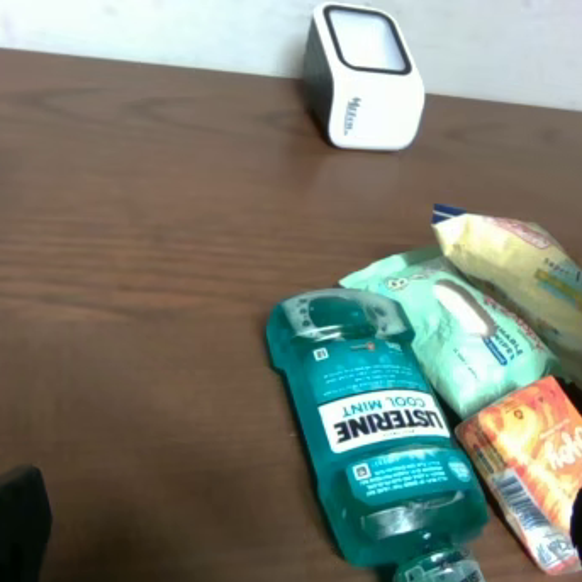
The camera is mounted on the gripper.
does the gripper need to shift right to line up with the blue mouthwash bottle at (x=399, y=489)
Yes.
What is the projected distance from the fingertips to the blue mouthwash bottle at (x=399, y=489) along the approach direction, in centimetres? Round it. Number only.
9
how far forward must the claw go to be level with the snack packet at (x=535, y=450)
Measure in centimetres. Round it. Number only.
12
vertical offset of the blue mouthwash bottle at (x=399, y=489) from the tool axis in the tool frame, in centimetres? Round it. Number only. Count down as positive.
8
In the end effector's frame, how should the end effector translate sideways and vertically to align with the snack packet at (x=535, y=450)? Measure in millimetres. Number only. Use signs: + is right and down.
99, 89
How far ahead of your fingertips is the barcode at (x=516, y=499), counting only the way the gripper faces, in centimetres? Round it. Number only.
11
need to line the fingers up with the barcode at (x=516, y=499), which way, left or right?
right
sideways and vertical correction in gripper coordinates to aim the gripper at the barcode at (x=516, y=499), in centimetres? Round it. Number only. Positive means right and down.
9, 11
